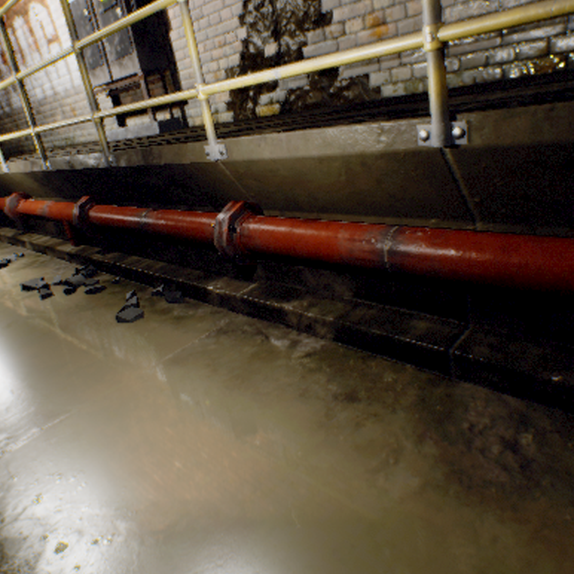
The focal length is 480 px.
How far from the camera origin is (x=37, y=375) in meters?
2.49

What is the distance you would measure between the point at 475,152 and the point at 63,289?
3098mm

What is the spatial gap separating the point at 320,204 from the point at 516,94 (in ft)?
3.15

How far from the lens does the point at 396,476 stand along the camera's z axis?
60.7 inches

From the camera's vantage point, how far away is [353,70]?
3.24m

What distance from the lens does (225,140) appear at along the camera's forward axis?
2.38 m

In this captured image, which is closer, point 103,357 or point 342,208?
point 342,208

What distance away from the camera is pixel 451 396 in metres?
1.84

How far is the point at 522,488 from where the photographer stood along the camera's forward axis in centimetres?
144

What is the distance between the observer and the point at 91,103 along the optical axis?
122 inches

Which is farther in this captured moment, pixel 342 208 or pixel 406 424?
pixel 342 208

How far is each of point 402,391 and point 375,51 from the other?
4.14 feet

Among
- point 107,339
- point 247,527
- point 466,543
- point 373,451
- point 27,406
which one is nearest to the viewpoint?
point 466,543

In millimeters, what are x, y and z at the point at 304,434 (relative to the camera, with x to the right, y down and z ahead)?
(55, 519, 1772)

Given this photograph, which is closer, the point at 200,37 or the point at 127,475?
the point at 127,475

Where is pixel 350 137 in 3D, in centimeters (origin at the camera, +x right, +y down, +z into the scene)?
(25, -60, 187)

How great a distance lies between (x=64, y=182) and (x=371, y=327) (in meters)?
3.42

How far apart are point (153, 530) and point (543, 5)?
6.11ft

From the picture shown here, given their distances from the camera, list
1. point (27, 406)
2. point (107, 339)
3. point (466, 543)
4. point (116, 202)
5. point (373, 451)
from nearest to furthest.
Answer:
1. point (466, 543)
2. point (373, 451)
3. point (27, 406)
4. point (107, 339)
5. point (116, 202)

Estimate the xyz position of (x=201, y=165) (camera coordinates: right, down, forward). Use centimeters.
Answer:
(-49, -70, 262)

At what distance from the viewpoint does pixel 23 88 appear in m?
3.84

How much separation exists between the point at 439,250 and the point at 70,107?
632cm

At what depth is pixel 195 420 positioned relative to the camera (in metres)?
1.95
